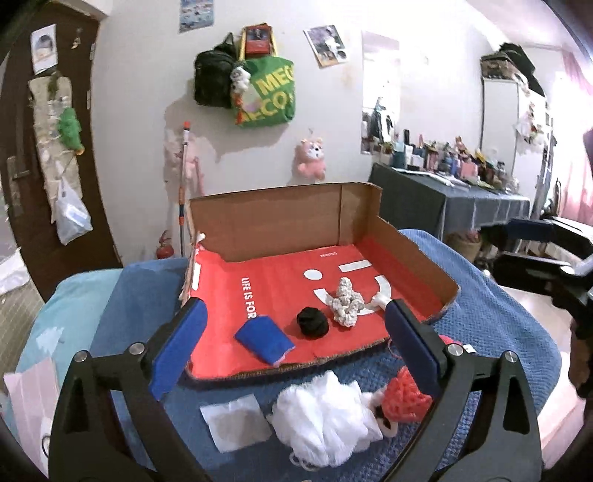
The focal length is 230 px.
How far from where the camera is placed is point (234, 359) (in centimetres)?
24.2

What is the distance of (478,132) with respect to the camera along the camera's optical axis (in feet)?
4.66

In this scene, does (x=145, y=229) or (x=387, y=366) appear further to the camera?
(x=145, y=229)

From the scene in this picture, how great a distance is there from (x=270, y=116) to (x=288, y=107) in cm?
10.7

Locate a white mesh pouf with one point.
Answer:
[326, 415]

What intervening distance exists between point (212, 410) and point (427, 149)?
1646 mm

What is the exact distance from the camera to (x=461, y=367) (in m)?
0.05

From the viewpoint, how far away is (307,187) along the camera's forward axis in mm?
409

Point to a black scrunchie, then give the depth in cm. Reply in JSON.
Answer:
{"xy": [312, 322], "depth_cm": 27.0}

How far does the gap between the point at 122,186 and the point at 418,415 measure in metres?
1.63

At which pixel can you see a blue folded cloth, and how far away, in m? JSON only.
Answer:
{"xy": [265, 339], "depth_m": 0.264}

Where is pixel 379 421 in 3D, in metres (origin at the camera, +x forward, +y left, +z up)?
(0.164, -0.087, -0.188)

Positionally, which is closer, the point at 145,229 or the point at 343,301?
the point at 343,301

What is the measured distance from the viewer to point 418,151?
1296mm

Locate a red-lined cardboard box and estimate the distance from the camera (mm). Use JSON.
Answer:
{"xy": [281, 286], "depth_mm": 373}

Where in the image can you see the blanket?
(493, 326)

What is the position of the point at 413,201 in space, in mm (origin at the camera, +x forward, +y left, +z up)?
(1039, -602, 178)

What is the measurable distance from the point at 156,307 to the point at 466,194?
1.25 meters

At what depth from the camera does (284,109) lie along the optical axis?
1039 mm

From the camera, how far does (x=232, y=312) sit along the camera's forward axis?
1.039ft

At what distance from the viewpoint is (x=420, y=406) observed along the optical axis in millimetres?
136

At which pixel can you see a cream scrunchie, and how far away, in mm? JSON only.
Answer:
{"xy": [346, 307], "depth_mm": 304}

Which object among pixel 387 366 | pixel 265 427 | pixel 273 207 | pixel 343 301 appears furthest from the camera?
pixel 273 207
